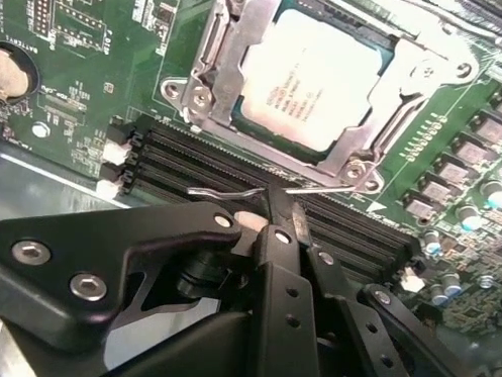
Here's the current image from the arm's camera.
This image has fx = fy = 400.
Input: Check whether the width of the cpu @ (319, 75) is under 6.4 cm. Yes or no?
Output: yes
